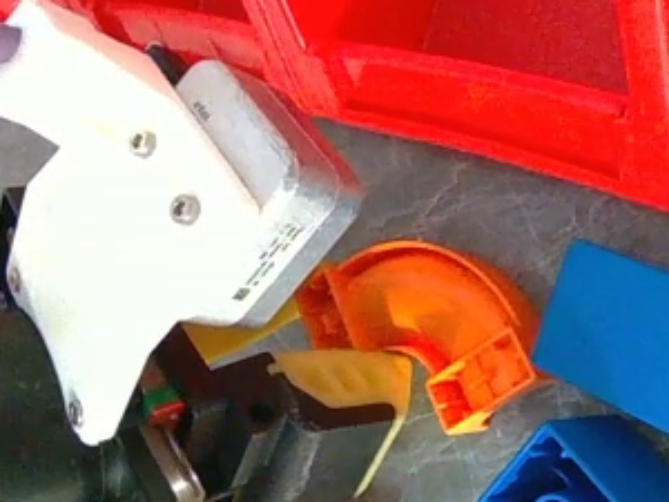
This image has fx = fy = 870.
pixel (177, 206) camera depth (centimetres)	17.1
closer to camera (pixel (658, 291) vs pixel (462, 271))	pixel (658, 291)
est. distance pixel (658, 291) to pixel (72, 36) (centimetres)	13.2
